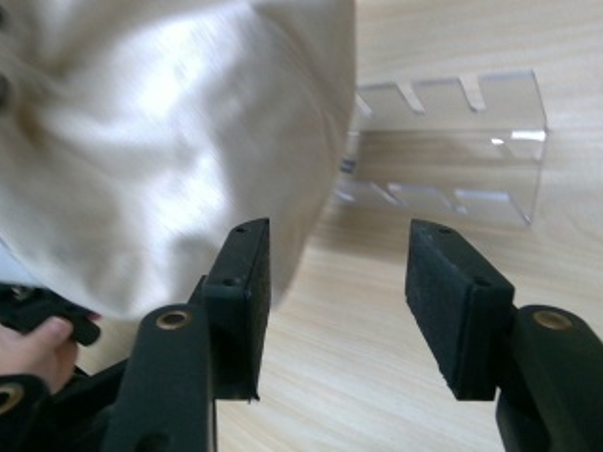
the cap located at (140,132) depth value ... 0.161 meters.
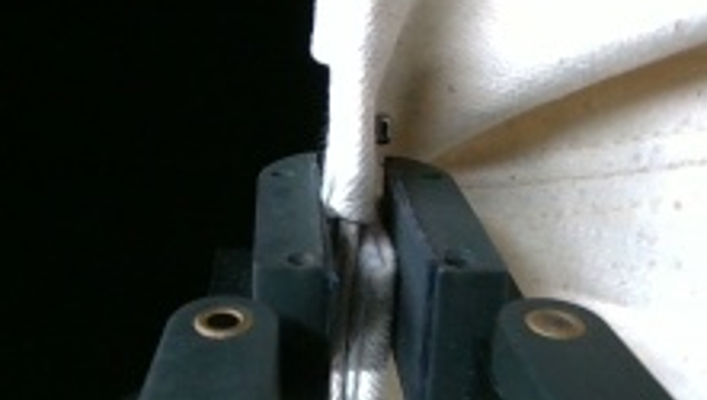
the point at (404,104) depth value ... 0.144 meters.
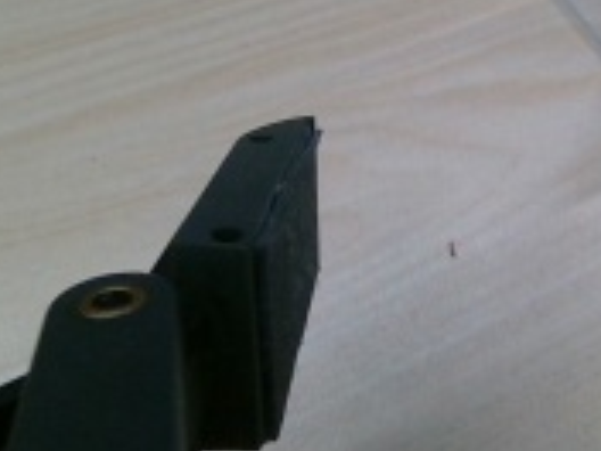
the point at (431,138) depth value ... 0.173 meters.
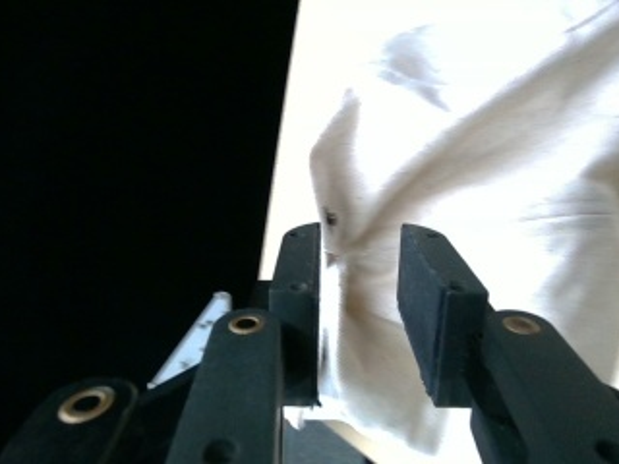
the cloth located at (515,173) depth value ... 0.182 meters.
